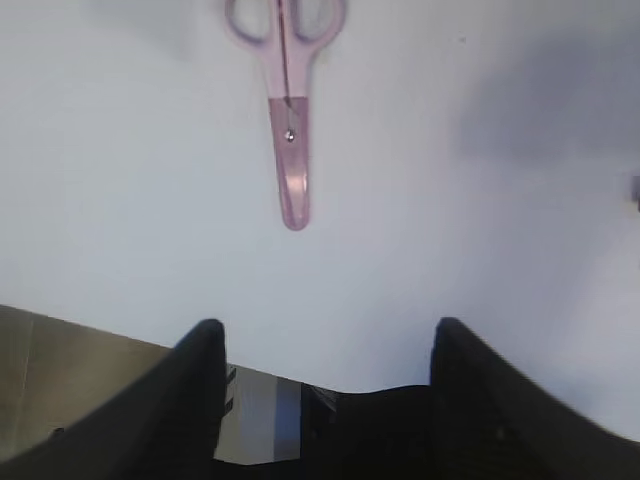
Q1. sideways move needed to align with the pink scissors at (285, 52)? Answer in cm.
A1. left by 1.9

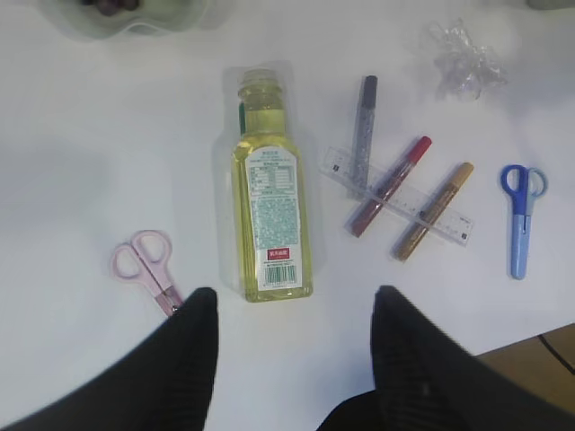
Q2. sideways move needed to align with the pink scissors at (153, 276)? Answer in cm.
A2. left by 12.4

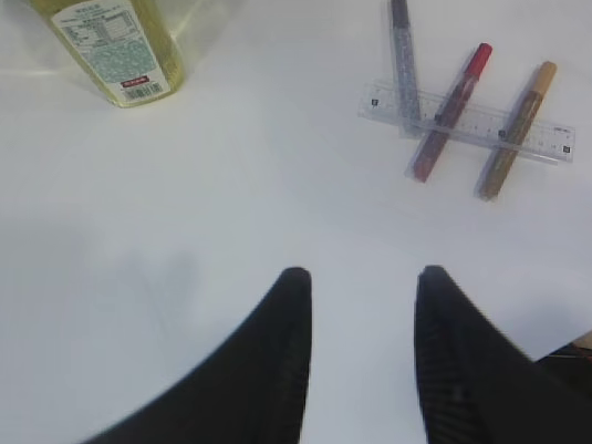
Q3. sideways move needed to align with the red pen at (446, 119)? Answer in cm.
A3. right by 6.7

